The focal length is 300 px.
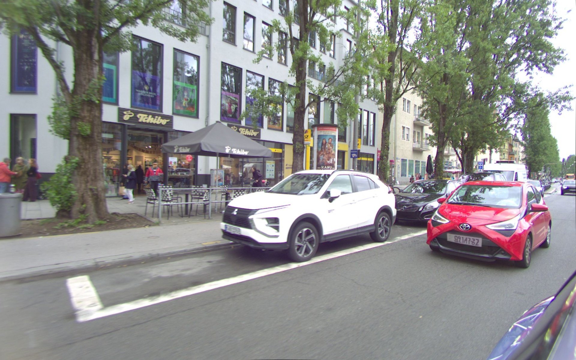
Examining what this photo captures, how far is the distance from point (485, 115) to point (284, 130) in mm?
17956

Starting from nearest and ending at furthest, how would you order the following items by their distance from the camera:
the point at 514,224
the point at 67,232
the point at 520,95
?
the point at 514,224, the point at 67,232, the point at 520,95

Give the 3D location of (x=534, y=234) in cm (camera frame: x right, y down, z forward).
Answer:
(454, 102, 541)

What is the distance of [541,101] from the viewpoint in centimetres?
2399

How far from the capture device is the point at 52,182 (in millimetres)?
7434

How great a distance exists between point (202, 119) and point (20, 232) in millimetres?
12093

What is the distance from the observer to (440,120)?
24.1m

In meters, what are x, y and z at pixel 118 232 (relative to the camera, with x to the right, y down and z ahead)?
(-3.83, 1.23, 6.86)

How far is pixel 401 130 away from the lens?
41.4 metres

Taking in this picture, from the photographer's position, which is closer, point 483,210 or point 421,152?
point 483,210

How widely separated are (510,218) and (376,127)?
28.5 metres

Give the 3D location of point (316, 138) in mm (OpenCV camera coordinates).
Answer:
(1767, -1991, 16222)

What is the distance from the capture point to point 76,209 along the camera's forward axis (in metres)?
7.55

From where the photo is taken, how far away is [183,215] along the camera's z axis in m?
9.38

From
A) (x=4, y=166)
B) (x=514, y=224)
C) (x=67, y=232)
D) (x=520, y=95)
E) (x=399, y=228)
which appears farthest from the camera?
(x=520, y=95)

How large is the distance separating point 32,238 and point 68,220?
4.61 feet

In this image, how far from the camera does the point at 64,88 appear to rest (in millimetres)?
7336

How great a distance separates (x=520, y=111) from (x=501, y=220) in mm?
25200

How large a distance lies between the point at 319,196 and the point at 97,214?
607 centimetres

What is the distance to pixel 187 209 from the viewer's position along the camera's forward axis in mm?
10864

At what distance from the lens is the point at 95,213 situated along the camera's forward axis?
770cm

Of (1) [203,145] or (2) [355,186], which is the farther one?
(1) [203,145]

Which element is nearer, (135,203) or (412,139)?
(135,203)
